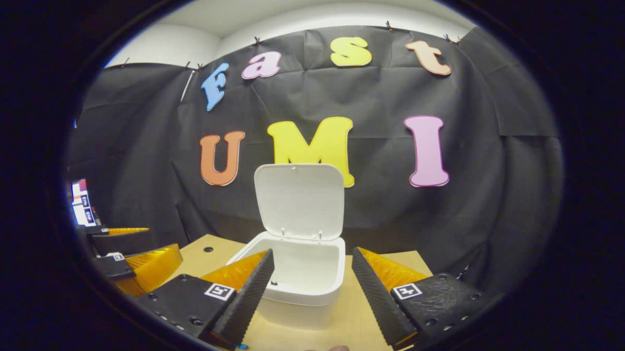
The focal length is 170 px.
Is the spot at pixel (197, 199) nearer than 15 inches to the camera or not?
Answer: No
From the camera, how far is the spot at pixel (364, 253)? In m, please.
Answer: Approximately 0.126 meters
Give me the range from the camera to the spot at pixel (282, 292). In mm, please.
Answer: Approximately 180 millimeters
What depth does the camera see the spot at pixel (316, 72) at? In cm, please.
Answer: Approximately 62.4 centimeters
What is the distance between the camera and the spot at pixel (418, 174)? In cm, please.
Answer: Approximately 51.2 centimeters
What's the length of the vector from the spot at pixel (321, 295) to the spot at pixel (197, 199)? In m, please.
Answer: Approximately 0.898 meters
